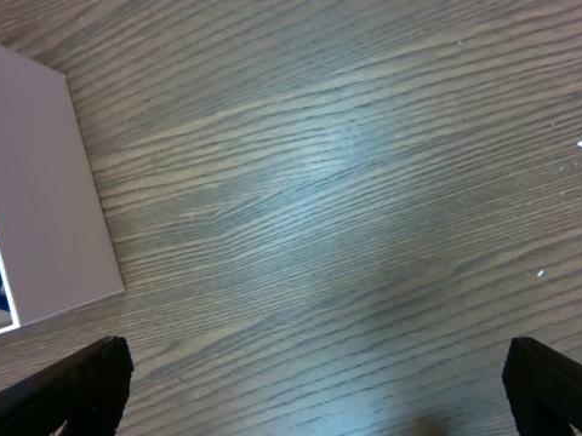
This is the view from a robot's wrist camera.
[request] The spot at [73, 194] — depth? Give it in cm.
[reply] About 29.8 cm.
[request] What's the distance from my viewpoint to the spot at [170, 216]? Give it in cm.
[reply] About 31.9 cm.
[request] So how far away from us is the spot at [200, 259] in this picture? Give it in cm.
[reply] About 31.5 cm.
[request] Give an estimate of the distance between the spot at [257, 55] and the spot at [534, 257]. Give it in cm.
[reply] About 25.6 cm.
